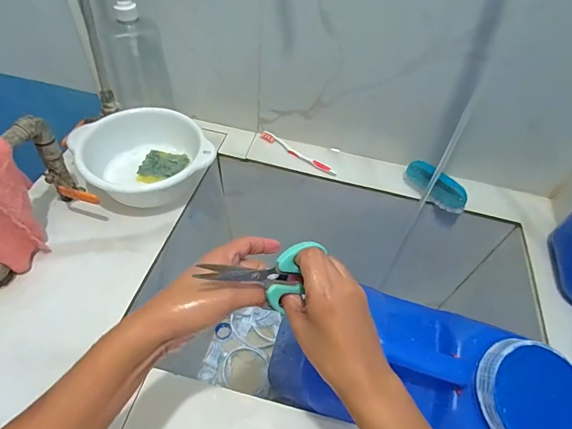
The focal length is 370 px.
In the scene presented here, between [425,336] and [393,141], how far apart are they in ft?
1.214

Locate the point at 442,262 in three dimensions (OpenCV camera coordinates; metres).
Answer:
(0.334, 0.102, 0.802)

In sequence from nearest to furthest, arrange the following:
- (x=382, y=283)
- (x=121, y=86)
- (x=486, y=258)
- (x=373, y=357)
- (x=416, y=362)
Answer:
(x=373, y=357)
(x=416, y=362)
(x=121, y=86)
(x=486, y=258)
(x=382, y=283)

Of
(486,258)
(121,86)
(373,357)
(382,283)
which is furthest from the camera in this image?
(382,283)

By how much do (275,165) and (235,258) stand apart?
16.45 inches

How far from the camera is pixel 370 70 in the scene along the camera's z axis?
64.2cm

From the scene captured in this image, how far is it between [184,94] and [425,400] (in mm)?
667

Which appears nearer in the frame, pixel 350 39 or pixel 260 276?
pixel 260 276

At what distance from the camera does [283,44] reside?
25.37 inches

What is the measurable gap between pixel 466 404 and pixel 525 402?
61 millimetres

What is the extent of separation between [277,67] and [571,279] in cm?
58.7

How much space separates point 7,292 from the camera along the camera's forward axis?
1.721ft

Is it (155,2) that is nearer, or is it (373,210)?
(155,2)

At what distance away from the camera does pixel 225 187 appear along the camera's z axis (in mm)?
827

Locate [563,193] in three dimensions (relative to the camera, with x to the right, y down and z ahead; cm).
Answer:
(51.7, -3.9, 69.6)

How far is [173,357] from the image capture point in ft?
2.798

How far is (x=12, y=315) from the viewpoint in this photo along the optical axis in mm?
497

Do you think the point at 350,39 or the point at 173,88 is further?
the point at 173,88

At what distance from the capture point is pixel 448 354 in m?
0.470

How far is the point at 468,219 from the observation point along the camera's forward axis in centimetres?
71.5

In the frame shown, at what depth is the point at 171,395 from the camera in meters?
0.454

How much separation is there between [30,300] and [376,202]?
1.989 ft

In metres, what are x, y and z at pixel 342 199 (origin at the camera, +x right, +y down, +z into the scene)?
(0.119, -0.032, 0.785)
